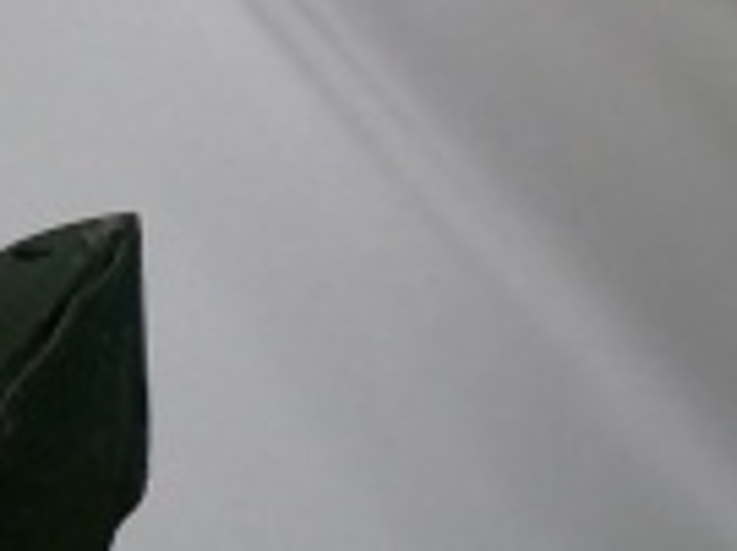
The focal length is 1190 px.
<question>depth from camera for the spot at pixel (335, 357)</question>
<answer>Maybe 0.219 m.</answer>
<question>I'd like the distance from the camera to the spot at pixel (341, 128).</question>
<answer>That's 0.237 m.</answer>
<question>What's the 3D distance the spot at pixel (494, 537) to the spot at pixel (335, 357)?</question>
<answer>Roughly 0.043 m in a straight line.</answer>
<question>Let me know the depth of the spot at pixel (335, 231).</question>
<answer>Roughly 0.229 m.</answer>
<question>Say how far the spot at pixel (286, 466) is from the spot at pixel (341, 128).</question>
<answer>About 0.068 m.</answer>
